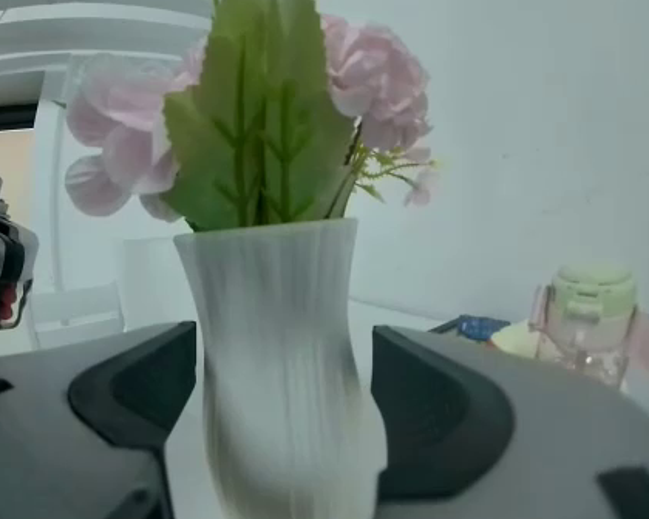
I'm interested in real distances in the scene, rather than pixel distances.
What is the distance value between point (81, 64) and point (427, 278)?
62.09 inches

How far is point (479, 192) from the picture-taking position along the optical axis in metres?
0.41

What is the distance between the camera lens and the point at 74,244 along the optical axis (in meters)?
0.60

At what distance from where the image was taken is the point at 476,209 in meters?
0.42

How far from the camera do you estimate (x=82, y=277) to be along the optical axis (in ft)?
2.06

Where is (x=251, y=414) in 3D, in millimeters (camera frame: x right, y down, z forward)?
(-22, 54, 72)

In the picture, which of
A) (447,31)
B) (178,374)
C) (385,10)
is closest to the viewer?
(178,374)

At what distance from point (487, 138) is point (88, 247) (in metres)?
1.27

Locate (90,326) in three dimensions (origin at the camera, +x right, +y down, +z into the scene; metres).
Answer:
(-0.785, 0.281, 0.568)

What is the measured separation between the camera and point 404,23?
1.257 feet

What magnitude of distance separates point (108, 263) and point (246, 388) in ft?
3.38

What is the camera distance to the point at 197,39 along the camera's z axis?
29.06 inches

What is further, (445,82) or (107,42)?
(107,42)

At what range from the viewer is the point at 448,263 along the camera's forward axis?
1.587 feet

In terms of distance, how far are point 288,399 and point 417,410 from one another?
0.131 feet

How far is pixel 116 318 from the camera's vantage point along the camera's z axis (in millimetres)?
640

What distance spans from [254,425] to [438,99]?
1.876ft

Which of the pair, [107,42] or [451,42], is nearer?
[451,42]

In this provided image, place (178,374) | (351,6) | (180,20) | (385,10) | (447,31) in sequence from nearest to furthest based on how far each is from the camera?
(178,374) < (447,31) < (385,10) < (351,6) < (180,20)

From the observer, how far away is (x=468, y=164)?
1.328 feet

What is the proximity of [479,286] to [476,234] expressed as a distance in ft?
0.33

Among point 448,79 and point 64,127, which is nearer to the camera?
point 448,79

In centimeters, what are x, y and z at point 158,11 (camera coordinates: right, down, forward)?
(-69.3, -109.1, 49.9)
